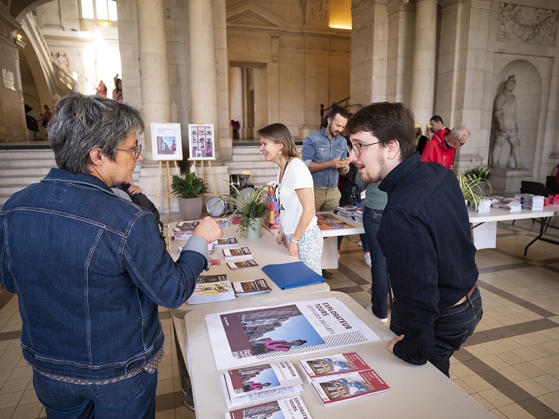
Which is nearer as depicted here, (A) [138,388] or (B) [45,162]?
(A) [138,388]

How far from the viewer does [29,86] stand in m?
19.9

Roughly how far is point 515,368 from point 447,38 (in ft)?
29.2

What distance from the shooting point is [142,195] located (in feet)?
15.1

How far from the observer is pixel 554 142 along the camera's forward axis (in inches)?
399

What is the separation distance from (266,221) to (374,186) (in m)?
1.02

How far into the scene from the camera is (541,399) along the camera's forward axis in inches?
92.7

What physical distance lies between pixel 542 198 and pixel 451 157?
118 centimetres

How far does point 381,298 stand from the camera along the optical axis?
3.27m

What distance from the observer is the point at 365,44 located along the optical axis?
32.6 feet

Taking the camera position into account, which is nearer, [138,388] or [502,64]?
[138,388]

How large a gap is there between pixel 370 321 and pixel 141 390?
3.09 ft

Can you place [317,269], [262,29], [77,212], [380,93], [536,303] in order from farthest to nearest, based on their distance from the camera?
[262,29], [380,93], [536,303], [317,269], [77,212]

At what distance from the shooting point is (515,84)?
1007 cm

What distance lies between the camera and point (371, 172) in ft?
4.64

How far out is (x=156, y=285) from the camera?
1117 mm

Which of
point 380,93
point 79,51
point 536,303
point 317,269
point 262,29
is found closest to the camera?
point 317,269

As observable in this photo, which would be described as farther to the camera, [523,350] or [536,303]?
[536,303]

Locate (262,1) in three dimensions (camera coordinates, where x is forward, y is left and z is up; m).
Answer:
(13.53, 0.63, 7.71)

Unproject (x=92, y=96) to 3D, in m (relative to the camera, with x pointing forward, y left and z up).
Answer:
(1.11, 0.56, 0.34)

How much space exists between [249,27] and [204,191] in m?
8.77

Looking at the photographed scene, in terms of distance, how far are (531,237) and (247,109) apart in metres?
13.9

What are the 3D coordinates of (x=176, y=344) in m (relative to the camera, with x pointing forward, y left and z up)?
(2.67, 0.75, -0.98)
